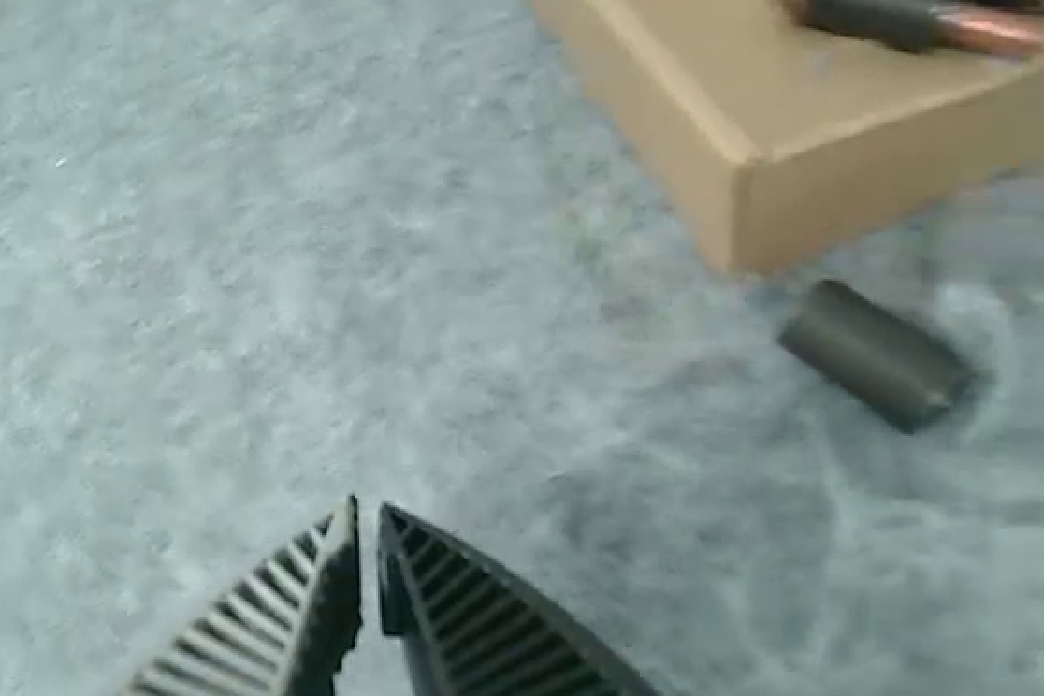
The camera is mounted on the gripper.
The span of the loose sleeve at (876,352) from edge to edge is 2 centimetres.
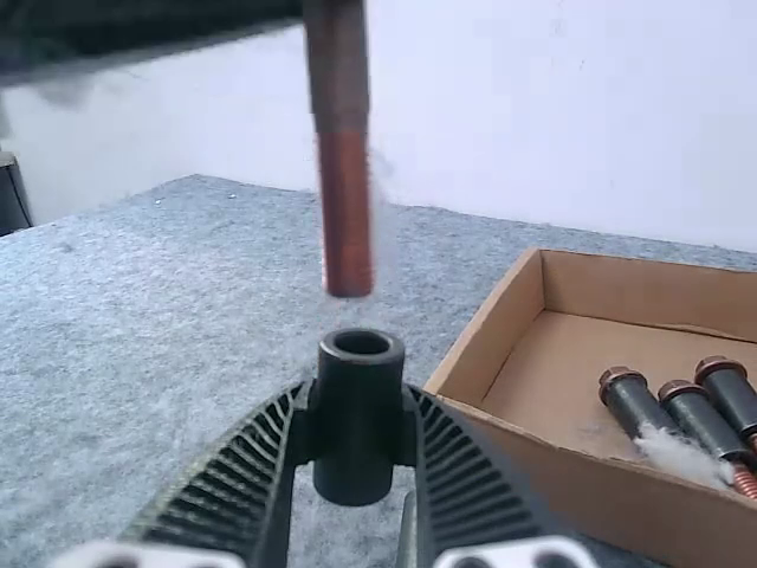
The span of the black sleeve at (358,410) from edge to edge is 2 centimetres.
